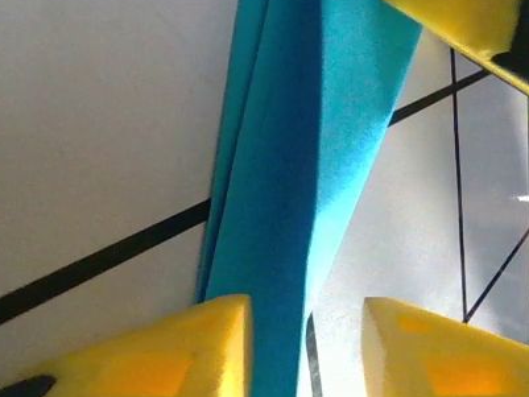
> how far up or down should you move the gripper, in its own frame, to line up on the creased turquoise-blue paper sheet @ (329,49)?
38 mm up
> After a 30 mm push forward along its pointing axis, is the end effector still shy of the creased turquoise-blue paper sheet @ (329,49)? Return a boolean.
True
